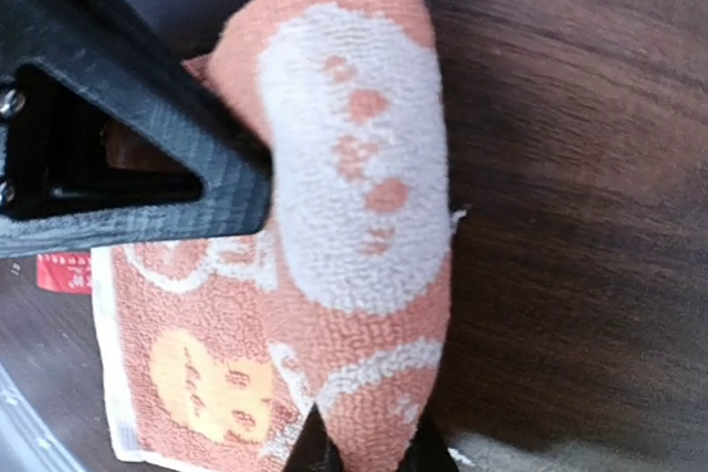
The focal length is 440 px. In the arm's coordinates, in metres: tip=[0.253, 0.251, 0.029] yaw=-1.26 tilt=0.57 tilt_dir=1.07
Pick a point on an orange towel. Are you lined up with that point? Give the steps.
Orange towel: at (226, 335)
Going straight down, the gripper lands at: (397, 374)
Error right in the image ≈ -0.044 m
Error up in the image ≈ 0.010 m
Image right, in the arm's axes = (cos(yaw), sin(yaw)) = (cos(-1.26), sin(-1.26)) = (0.306, -0.952)
Image up, in the arm's axes = (-sin(yaw), cos(yaw)) = (0.952, 0.306)
Move = error right × image right + error up × image up = -0.044 × (0.306, -0.952) + 0.010 × (0.952, 0.306) = (-0.004, 0.045) m
New position = tip + move = (0.253, 0.251) + (-0.004, 0.045) = (0.249, 0.296) m
Distance to move = √((-0.004)² + 0.045²) = 0.045 m
Lined up (within 0.02 m)? 0.045 ≥ 0.02, so no
